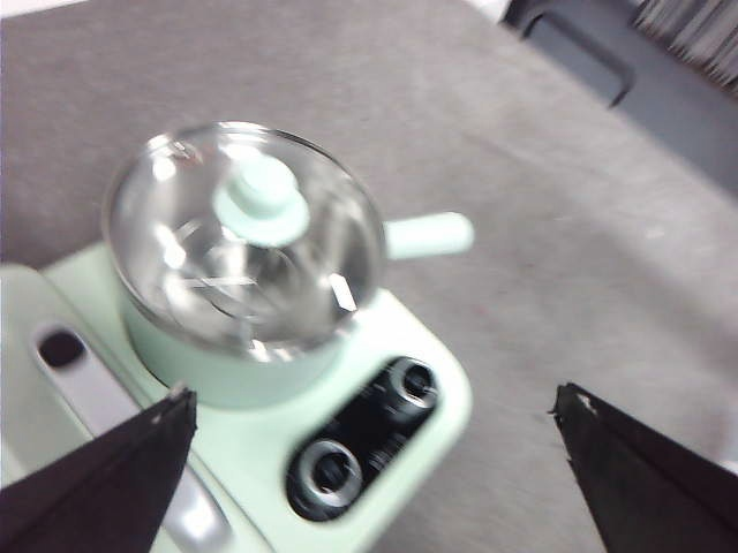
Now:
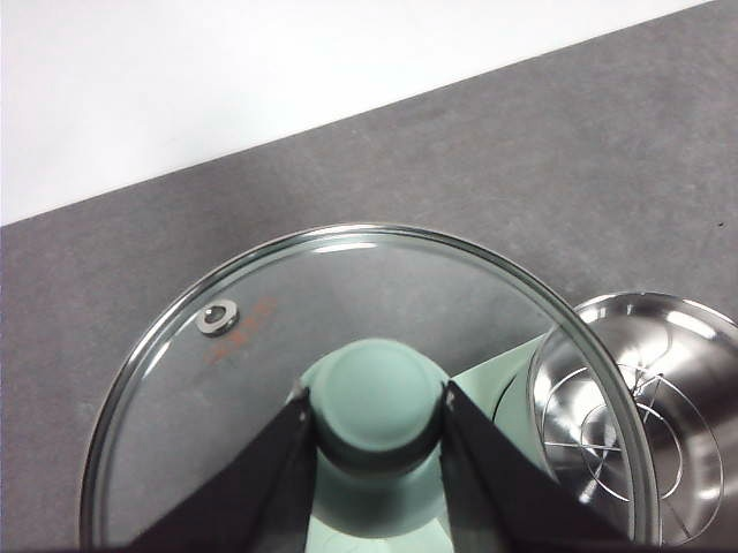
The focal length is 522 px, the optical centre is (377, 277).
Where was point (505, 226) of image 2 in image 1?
[162, 127]
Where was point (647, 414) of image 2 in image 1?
[273, 254]
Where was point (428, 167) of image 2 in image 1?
[72, 75]
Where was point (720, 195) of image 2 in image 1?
[363, 96]
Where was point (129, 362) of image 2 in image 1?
moved
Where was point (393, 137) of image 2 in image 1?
[31, 47]
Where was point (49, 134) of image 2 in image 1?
out of view
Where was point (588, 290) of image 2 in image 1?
hidden
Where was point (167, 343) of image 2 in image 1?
moved
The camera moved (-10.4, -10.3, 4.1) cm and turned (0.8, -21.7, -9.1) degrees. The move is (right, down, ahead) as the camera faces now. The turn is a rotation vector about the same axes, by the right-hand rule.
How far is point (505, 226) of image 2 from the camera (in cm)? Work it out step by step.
In image 1: (162, 127)
Lens distortion: small
With the camera's turn undone = (162, 127) rotated by (-0.8, 21.7, 9.1) degrees = (394, 130)
Shift in x = 394 - 505 = -111 px
Pixels from centre = 394 - 377 = 17 px
Depth = (focal length * move right - pixels from centre * move ahead) / shift = (522 * (-10.4) - 17 * 4.1) / (-111) = (-5428.8 - 69.7) / (-111) = -5498.5 / (-111) = 49.5 cm
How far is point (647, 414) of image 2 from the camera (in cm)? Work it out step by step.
In image 1: (273, 254)
Lens distortion: small
With the camera's turn undone = (273, 254) rotated by (-0.8, 21.7, 9.1) degrees = (477, 261)
Shift in x = 477 - 647 = -170 px
Pixels from centre = 477 - 377 = 100 px
Depth = (focal length * move right - pixels from centre * move ahead) / shift = (522 * (-10.4) - 100 * 4.1) / (-170) = (-5428.8 - 410) / (-170) = -5838.8 / (-170) = 34.3 cm
